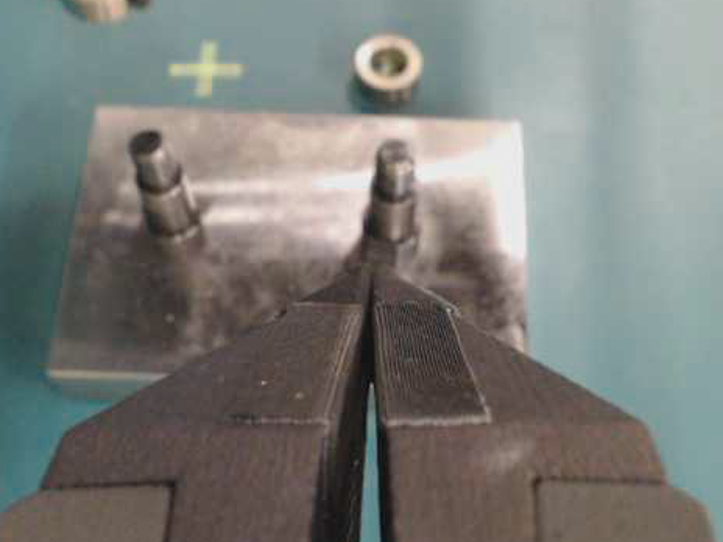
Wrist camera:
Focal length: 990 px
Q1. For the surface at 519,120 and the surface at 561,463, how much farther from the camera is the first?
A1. ~292 millimeters

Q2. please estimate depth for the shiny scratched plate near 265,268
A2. ~322 millimeters

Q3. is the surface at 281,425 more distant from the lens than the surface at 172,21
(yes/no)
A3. no

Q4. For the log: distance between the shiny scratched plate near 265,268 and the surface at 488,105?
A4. ~115 millimeters

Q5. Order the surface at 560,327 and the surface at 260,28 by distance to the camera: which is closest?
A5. the surface at 560,327

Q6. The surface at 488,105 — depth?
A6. ~378 millimeters

